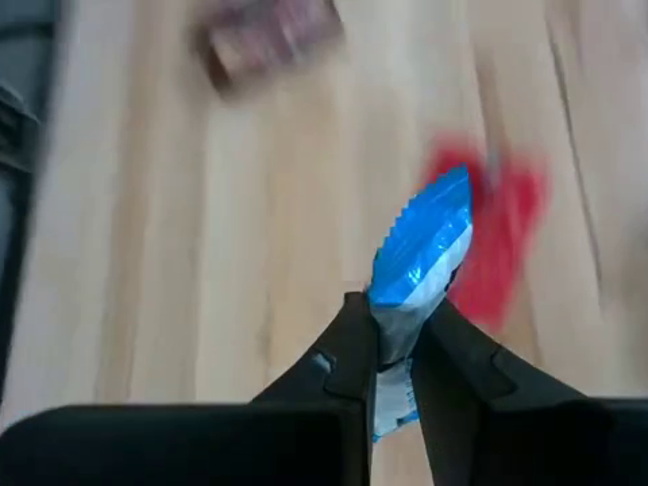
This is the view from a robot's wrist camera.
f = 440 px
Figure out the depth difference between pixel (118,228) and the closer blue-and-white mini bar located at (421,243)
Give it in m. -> Subtracting the depth of the blue-and-white mini bar located at (421,243) from that of pixel (118,228) gives 0.214 m.
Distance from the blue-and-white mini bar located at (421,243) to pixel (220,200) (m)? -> Pixel (220,200) and the blue-and-white mini bar located at (421,243) are 0.215 m apart.
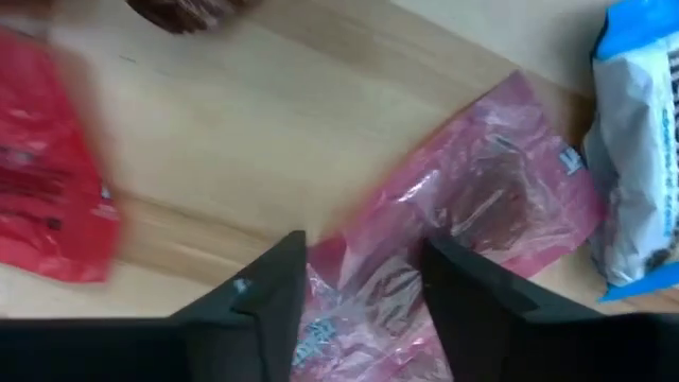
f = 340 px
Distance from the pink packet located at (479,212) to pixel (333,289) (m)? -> Pixel (333,289) and the pink packet located at (479,212) are 0.052 m apart.
